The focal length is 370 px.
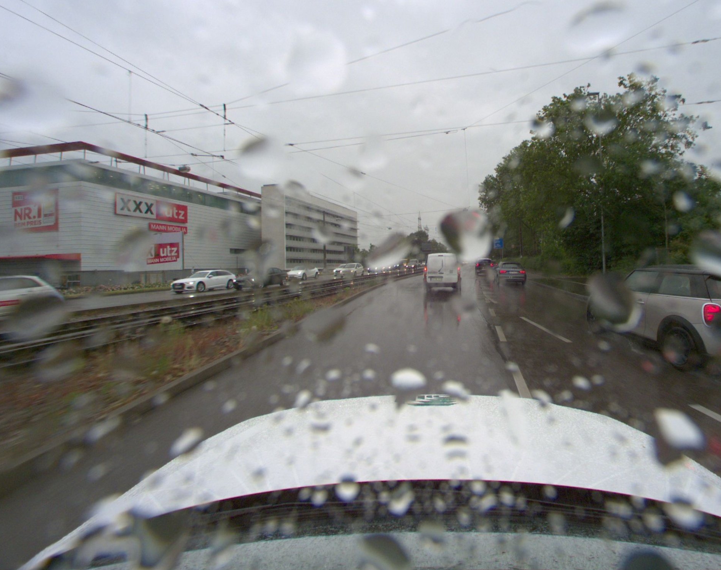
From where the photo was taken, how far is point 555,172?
901 inches

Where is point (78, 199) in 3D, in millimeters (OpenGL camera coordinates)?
(-52424, 16566, -79403)

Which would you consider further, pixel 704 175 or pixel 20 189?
pixel 20 189

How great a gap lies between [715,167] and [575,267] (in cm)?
1059

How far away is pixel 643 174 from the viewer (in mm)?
16788

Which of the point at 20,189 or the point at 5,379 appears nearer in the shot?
the point at 5,379

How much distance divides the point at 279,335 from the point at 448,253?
34.1 ft

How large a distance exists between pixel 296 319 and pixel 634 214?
19.0 m

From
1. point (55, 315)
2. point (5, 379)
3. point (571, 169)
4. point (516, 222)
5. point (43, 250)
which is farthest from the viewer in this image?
point (43, 250)

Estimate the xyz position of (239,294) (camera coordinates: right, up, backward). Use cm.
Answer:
(-660, -46, -2272)

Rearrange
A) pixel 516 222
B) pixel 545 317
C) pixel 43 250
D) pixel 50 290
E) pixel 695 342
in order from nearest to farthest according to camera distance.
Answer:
pixel 695 342 < pixel 545 317 < pixel 50 290 < pixel 516 222 < pixel 43 250

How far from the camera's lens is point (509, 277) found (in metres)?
20.1

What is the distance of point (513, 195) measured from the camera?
46.6m

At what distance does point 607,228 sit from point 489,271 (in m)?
11.3

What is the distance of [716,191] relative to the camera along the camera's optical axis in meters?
18.3

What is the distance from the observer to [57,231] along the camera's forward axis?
8160cm

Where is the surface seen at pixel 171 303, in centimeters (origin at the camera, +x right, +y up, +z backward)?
(-825, -73, -1850)

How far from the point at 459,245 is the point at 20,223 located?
99.2 metres

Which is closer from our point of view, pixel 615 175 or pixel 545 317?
pixel 545 317

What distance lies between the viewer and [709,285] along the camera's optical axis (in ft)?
13.5

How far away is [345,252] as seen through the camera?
8046cm

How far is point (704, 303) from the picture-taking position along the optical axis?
4065mm

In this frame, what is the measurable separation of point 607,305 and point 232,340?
23.0 feet
